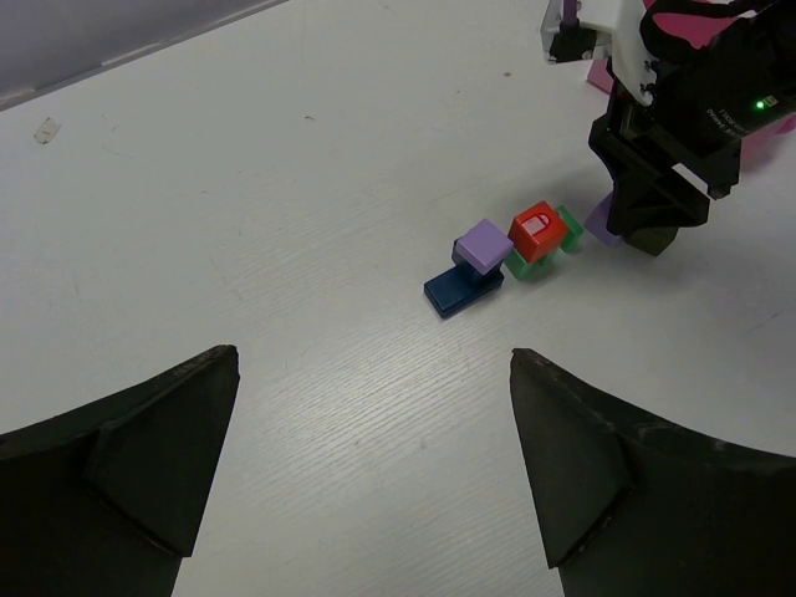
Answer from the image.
Splitting the image down the middle, would the left piece hold less or more of the red-orange block at x=537, y=233 than the right piece?
A) more
B) less
=> B)
Would pushing the green block at x=576, y=230 toward the cube at x=449, y=292 send it rightward in this image?
A) yes
B) no
=> B)
From the camera's view, if the gripper moved a little leftward, would the space between it and the red-orange block at x=537, y=233 get larger or smaller?
A) larger
B) smaller
=> A)
If you reflected this image in a mirror held along its bottom edge, would the reflection show the green block at x=576, y=230 to the left or right of the cube at x=449, y=292?
A) left
B) right
=> B)
From the wrist camera's view, if the gripper slides right, is it moving away from or toward the purple block at x=485, y=245?
A) toward
B) away from
=> A)
